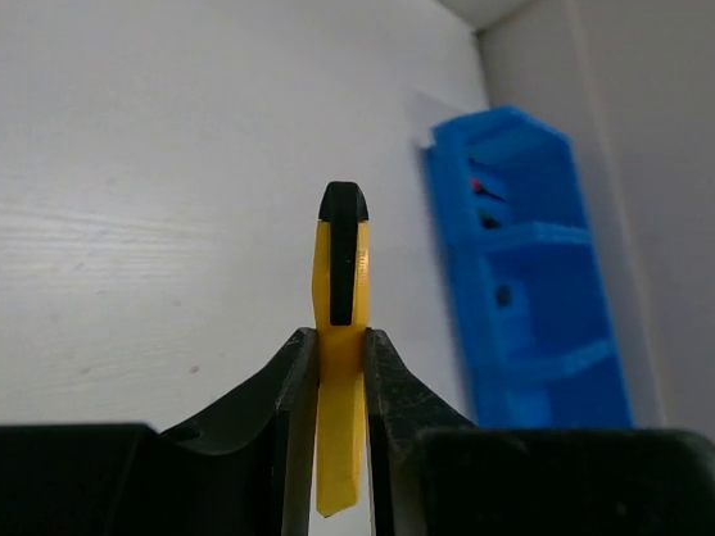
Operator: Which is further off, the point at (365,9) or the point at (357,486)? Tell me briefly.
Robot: The point at (365,9), I'd say.
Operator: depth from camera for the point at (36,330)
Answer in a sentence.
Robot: It's roughly 27.6 cm from the lens.
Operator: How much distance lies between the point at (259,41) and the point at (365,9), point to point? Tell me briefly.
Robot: Somewhere around 19.9 cm.
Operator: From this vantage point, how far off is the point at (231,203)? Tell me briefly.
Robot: Close to 39.4 cm.
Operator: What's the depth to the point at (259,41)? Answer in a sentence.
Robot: It's about 45.6 cm away.
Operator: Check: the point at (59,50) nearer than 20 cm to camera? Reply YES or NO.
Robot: NO
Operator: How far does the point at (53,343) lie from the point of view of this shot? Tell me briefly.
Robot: About 28.0 cm.
